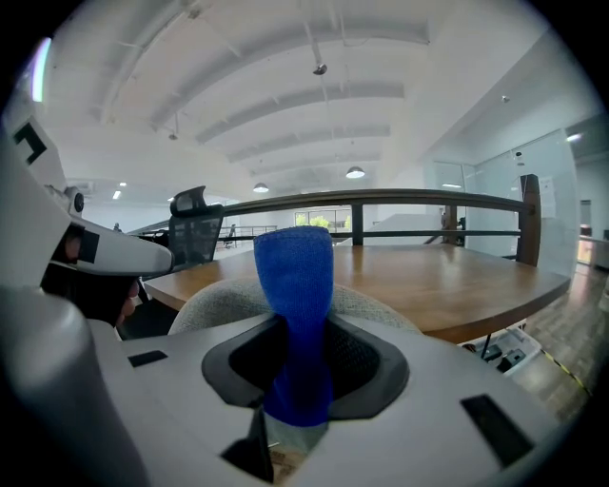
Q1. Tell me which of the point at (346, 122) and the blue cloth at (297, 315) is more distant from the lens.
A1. The point at (346, 122).

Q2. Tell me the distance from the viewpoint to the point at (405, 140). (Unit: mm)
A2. 2476 mm.

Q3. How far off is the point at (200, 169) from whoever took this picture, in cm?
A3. 359.1 cm.

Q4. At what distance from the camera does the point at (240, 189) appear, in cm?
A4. 523.7 cm.

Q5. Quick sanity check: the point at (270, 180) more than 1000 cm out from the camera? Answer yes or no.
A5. No.

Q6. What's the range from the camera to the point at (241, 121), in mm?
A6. 2820 mm.

